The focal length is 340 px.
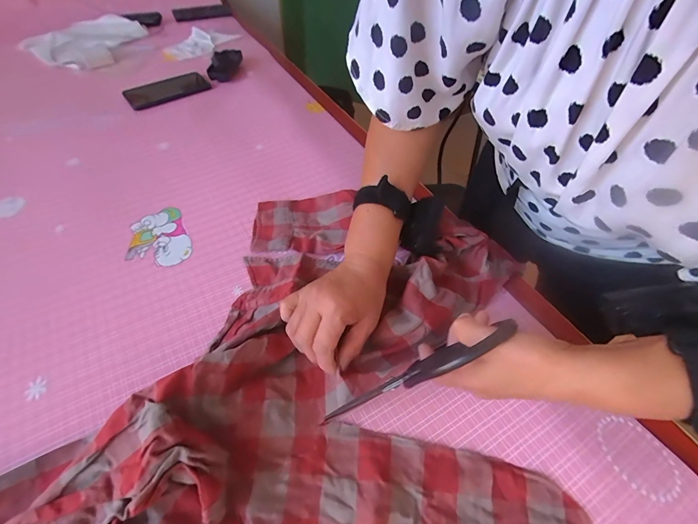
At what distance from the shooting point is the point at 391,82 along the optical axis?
310 millimetres

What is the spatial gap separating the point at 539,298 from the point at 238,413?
0.45 metres

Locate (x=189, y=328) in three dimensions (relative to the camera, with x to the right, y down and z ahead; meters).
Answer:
(-0.183, 0.076, 0.387)

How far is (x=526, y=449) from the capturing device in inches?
12.77

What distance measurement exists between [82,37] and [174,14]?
1.158 feet

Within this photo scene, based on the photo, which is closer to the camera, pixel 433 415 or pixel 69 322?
pixel 433 415

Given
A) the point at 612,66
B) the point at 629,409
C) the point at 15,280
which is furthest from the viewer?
the point at 15,280

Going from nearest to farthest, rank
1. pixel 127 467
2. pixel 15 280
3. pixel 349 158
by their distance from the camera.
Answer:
1. pixel 127 467
2. pixel 15 280
3. pixel 349 158

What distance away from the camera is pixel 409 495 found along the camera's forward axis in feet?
0.99

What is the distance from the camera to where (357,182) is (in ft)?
3.69

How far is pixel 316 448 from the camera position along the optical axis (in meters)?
0.31

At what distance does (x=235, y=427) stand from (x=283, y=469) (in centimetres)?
5.7

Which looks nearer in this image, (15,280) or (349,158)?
(15,280)

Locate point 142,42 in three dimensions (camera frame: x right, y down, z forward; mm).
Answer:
(-568, -604, 925)

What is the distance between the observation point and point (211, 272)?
56.3cm

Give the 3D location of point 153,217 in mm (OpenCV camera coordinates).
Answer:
(-287, -65, 495)

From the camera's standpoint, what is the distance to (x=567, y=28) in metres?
0.20

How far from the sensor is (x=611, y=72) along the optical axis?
0.20 metres

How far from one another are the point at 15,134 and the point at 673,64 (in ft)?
2.95

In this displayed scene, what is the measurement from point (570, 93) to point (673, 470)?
36.2 centimetres

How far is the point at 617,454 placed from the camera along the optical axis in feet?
1.06

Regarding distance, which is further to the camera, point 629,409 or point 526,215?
point 526,215

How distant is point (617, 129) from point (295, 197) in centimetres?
89.2
